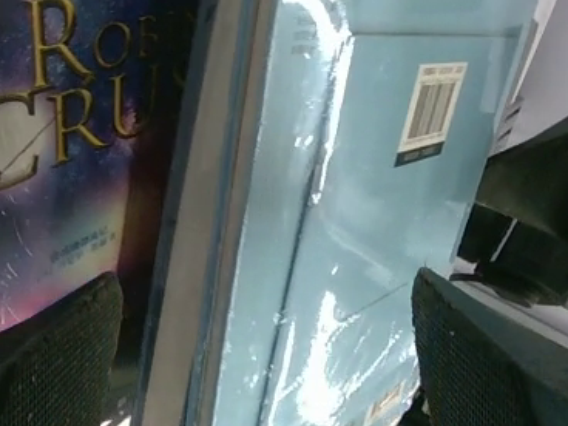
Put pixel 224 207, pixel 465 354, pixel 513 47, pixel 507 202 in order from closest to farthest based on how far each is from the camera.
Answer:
pixel 465 354 → pixel 224 207 → pixel 513 47 → pixel 507 202

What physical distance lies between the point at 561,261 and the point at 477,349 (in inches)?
16.98

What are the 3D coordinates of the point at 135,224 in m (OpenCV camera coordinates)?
(-0.048, 0.004, 0.193)

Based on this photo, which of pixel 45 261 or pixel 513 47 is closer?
pixel 45 261

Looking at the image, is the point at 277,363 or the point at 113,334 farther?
the point at 277,363

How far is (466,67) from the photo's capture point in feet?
0.649

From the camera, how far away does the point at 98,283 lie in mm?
128

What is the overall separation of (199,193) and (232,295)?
0.029 m

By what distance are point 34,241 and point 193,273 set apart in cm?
4.4

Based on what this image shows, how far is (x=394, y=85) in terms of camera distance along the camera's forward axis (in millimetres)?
171

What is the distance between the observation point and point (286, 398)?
0.208 meters

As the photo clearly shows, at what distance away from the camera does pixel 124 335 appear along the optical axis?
217 millimetres

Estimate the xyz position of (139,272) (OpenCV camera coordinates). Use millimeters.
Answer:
(-50, 20, 207)

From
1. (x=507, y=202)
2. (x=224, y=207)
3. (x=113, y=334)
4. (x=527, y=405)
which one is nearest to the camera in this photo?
(x=527, y=405)

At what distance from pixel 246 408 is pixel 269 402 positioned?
1.1cm

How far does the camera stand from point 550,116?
2.566 feet

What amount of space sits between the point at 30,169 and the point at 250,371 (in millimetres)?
88

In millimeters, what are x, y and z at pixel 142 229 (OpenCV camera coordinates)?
(-46, 5, 197)

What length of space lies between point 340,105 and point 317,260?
4.9 centimetres

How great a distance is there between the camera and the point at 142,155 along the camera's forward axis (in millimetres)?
180

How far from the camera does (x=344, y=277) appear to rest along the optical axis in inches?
7.87

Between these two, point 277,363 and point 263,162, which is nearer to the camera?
point 263,162

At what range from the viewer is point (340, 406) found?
244 mm
